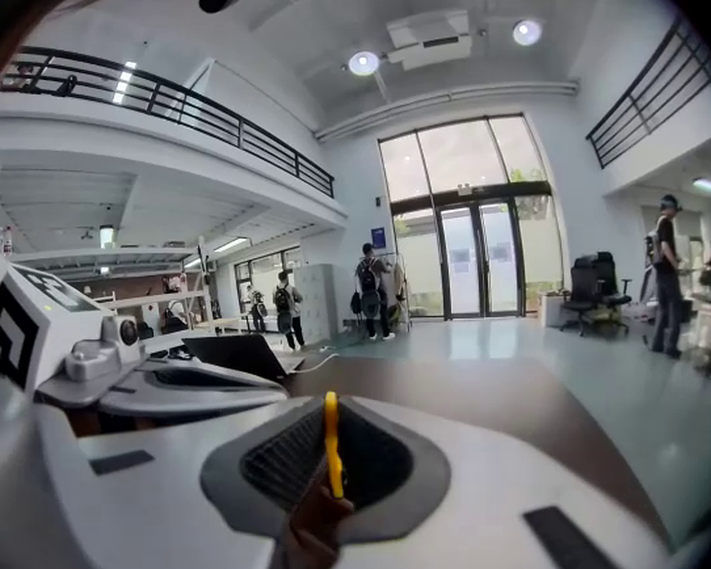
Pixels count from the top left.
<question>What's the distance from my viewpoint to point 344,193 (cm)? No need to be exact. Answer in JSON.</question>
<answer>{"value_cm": 415}</answer>
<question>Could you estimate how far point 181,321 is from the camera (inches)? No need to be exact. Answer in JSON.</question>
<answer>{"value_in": 108}</answer>
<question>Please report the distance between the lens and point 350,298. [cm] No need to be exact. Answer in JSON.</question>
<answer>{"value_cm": 429}</answer>
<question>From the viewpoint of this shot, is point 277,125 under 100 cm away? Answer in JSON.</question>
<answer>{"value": false}</answer>
